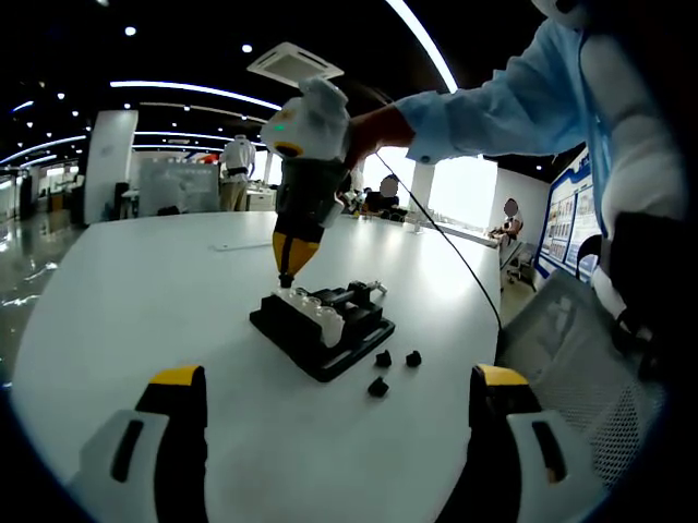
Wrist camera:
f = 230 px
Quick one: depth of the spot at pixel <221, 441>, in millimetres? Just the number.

113

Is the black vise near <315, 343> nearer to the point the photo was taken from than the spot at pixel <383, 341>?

yep

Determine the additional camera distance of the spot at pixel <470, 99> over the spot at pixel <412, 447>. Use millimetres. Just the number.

50

